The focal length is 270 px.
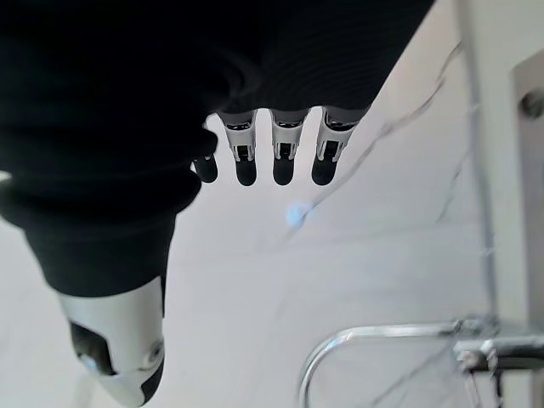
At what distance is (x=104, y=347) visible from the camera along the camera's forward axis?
0.070 meters

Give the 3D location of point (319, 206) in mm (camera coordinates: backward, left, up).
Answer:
(-498, -111, 20)

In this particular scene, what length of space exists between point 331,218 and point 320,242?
0.159ft

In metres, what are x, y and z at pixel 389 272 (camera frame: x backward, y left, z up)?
(-0.474, -0.229, -0.096)

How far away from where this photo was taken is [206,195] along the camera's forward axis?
52.3cm

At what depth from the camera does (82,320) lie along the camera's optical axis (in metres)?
0.066

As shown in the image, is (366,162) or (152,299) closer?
(152,299)

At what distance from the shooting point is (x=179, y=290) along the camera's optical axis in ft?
1.741

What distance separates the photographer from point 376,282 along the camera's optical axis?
0.478 metres

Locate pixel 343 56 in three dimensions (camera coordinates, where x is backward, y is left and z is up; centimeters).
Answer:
(-7.0, -2.2, 4.2)

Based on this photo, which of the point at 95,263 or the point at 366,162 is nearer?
the point at 95,263

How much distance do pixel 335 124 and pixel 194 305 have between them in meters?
0.475

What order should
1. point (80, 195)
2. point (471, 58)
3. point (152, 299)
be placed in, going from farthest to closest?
point (471, 58)
point (152, 299)
point (80, 195)

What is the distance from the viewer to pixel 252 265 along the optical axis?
51.3 centimetres

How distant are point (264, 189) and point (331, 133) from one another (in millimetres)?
362

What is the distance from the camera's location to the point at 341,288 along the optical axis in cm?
48.8

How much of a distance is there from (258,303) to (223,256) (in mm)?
112

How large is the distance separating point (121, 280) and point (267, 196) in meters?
0.454

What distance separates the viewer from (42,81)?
1.61 inches

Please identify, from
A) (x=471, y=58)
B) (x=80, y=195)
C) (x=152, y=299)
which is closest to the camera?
(x=80, y=195)

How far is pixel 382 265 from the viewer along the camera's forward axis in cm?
47.7

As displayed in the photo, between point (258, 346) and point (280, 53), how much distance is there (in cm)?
52.5

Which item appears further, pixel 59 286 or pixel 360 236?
pixel 360 236
